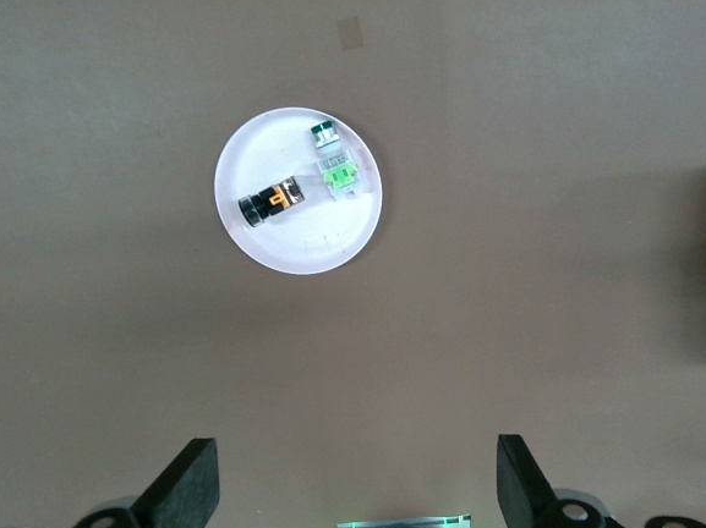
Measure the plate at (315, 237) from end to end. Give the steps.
Actual size ≈ 18.5 cm
Opposite edges: (214, 191), (381, 191)
Size in the image = 381 − 214 = 167 px
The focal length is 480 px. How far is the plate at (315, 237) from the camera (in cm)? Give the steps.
Depth = focal length × actual size / size in the image = 480 × 18.5 / 167 = 53.2 cm
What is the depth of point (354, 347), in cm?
59.8
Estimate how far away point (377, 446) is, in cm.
64.1
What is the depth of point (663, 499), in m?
0.67
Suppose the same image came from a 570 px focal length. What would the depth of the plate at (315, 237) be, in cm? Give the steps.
Depth = focal length × actual size / size in the image = 570 × 18.5 / 167 = 63.1 cm
